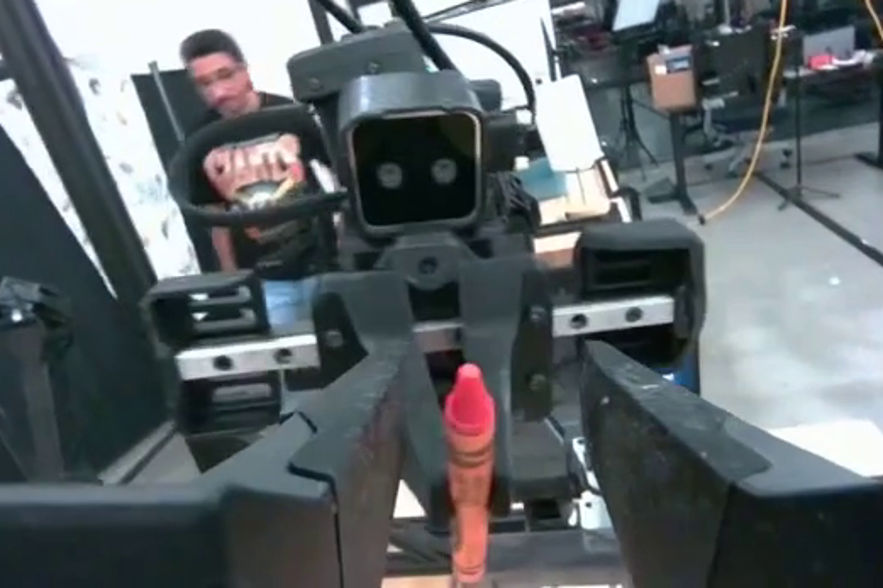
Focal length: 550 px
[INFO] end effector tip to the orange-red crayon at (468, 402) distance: 0.01 metres
